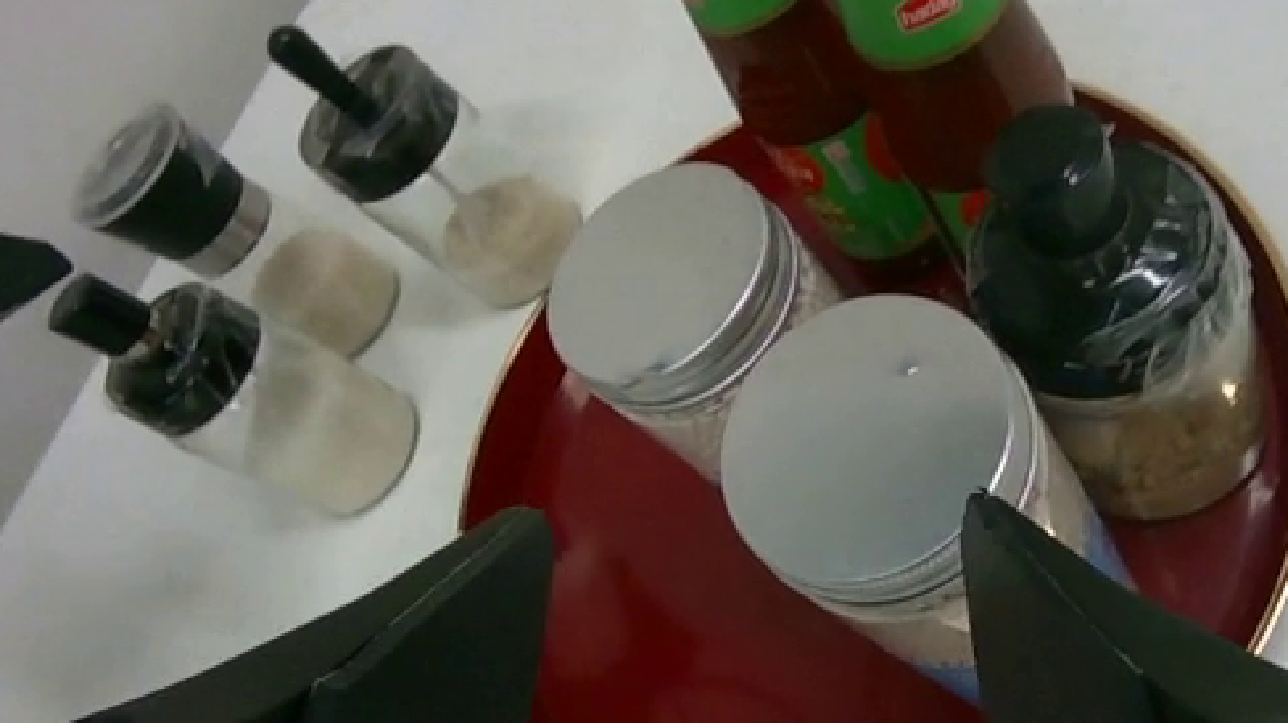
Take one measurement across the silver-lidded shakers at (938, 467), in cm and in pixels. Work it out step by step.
Real size ≈ 5.4 cm
Edges: (790, 587), (1031, 394)
Apparent size = sqrt((1031 - 790)^2 + (587 - 394)^2) = 309 px
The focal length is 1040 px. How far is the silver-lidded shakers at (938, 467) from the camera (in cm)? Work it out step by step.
Depth = focal length * real size / apparent size = 1040 * 5.4 / 309 = 18.2 cm
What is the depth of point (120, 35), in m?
0.693
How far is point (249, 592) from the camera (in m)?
0.477
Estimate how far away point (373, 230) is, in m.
0.560
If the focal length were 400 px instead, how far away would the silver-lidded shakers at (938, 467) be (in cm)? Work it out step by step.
Depth = focal length * real size / apparent size = 400 * 5.4 / 309 = 7.0 cm
